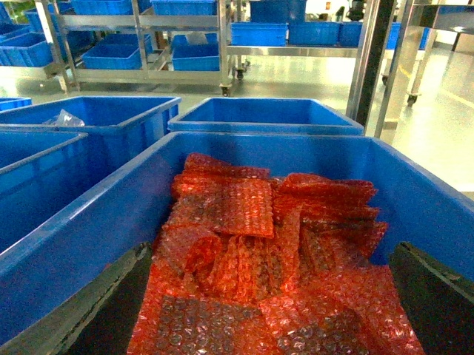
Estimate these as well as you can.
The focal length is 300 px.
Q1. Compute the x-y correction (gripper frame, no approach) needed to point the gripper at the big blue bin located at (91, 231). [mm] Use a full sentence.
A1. To center the big blue bin located at (91, 231) on the tool axis, the gripper moves 141 millimetres left and 93 millimetres down.

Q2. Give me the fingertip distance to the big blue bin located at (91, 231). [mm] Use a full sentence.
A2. The big blue bin located at (91, 231) lies roughly 208 millimetres from the fingertips.

